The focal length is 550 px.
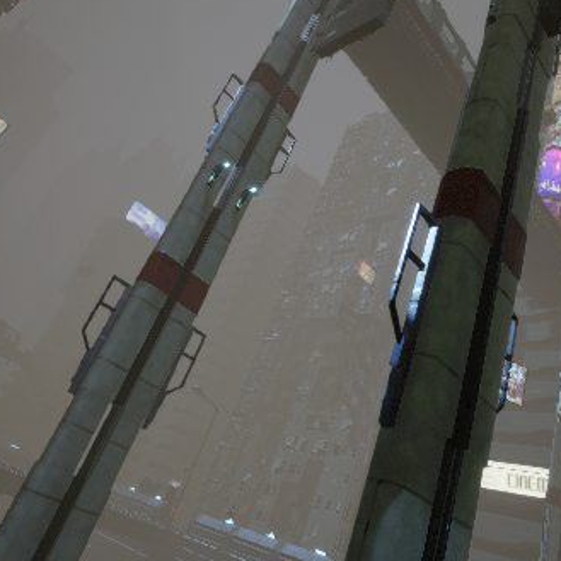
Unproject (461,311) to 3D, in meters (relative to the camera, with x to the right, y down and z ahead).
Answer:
(2.83, 0.46, 8.33)

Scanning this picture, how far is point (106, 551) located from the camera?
59.3m

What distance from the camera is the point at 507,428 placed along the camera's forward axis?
48295mm

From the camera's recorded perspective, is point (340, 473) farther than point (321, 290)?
No

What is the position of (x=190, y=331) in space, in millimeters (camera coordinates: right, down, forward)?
(-2824, 1599, 17708)

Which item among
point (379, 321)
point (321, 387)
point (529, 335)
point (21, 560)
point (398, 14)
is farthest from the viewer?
point (321, 387)

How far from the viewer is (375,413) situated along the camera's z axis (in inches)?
2529

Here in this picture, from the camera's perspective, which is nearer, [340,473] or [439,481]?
[439,481]

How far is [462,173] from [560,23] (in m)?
5.09

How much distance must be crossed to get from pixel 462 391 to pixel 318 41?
1916 centimetres

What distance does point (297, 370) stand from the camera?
76368 mm

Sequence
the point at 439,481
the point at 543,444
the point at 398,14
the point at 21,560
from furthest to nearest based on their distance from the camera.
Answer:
the point at 543,444
the point at 398,14
the point at 21,560
the point at 439,481

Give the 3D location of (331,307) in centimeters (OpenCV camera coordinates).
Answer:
(722, 358, 7428)

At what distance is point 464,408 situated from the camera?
7.98 metres

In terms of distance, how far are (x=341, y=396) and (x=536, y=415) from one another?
23.3 metres

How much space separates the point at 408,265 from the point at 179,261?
194 ft

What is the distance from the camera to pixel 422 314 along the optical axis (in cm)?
814

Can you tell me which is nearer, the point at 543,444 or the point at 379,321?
the point at 543,444

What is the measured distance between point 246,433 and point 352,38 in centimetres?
5984

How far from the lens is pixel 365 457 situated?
62350 mm

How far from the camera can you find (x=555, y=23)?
11329 millimetres

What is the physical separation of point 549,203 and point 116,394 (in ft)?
189

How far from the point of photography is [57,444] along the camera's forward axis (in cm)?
1454
